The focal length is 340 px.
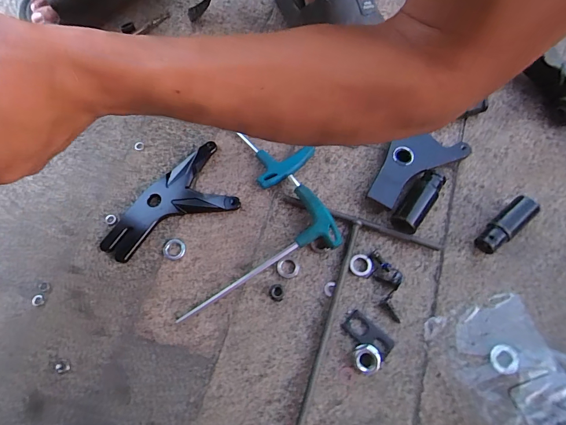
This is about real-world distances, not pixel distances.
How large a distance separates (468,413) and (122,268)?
0.384 metres

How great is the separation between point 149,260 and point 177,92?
0.250m

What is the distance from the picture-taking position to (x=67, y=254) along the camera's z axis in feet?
1.276

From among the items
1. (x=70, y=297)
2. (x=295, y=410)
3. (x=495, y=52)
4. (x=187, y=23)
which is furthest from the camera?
(x=187, y=23)

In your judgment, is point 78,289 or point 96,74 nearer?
point 96,74

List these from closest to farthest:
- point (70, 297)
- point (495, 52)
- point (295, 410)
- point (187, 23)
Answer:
point (495, 52), point (295, 410), point (70, 297), point (187, 23)

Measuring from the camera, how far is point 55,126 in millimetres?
183

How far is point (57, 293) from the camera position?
1.223ft

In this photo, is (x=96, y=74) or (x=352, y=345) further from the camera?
(x=352, y=345)

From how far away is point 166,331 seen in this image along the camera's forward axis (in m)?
0.357

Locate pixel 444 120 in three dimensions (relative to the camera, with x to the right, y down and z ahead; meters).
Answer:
(0.101, -0.058, 0.211)

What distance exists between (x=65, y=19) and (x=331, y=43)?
472 mm

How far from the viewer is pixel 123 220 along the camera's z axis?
1.297 feet

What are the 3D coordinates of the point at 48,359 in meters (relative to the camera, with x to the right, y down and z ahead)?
(-0.243, 0.152, 0.350)

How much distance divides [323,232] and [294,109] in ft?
0.653

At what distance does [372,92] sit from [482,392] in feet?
1.005

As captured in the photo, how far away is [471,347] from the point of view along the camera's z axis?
1.109 feet

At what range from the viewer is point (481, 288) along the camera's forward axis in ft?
1.175

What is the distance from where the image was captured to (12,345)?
1.166ft

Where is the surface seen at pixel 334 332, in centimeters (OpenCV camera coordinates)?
(5.4, 12.5, 35.2)

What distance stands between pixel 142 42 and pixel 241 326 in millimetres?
278

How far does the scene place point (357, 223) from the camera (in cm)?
38.2

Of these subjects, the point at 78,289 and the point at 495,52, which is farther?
the point at 78,289
